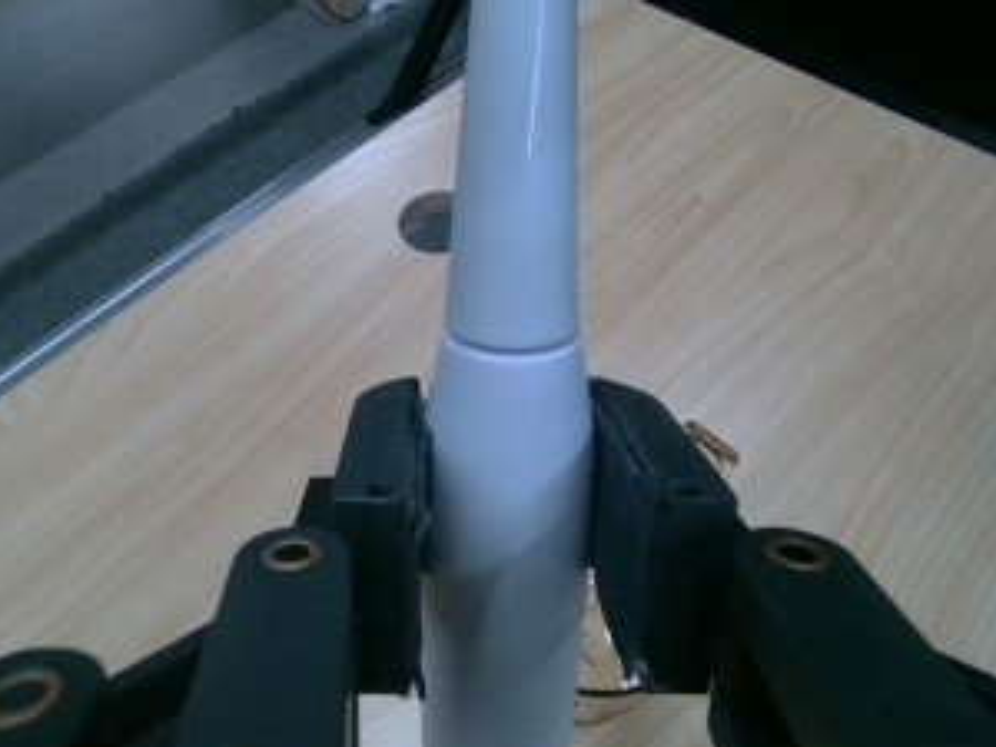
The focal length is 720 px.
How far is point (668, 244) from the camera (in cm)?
39.5
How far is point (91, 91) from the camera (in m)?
1.474
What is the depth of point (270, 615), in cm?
6.2
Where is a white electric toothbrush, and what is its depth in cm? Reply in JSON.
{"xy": [509, 393], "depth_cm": 8.5}
